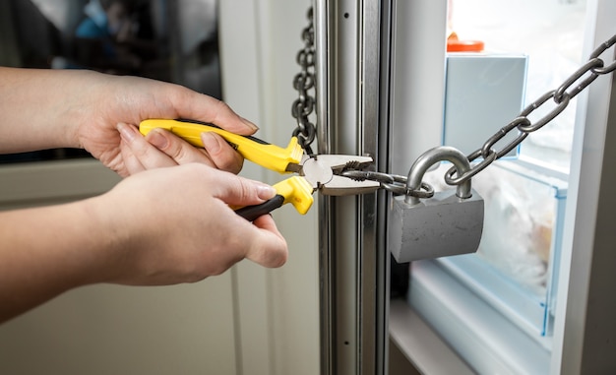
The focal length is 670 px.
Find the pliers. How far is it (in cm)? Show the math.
Pixel: (280, 162)
Edge pixels: (141, 123), (375, 190)
Apparent span = sqrt((375 - 141)^2 + (190 - 123)^2) = 243 px
Physical span: about 16.4 cm
Distance from the camera = focal length * physical span / apparent span = 670 * 16.4 / 243 = 45.2 cm
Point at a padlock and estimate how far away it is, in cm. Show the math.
Pixel: (435, 214)
Edge pixels: (414, 260), (462, 154)
Apparent span = sqrt((462 - 414)^2 + (260 - 154)^2) = 116 px
Physical span: about 7.9 cm
Distance from the camera = focal length * physical span / apparent span = 670 * 7.9 / 116 = 45.6 cm
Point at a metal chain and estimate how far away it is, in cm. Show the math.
Pixel: (305, 90)
Edge pixels: (305, 151), (311, 7)
Apparent span = sqrt((311 - 305)^2 + (151 - 7)^2) = 144 px
Physical span: about 12.0 cm
Distance from the camera = focal length * physical span / apparent span = 670 * 12.0 / 144 = 55.8 cm
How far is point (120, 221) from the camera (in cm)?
36.1
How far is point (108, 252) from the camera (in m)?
0.36
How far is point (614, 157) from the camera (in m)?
0.45
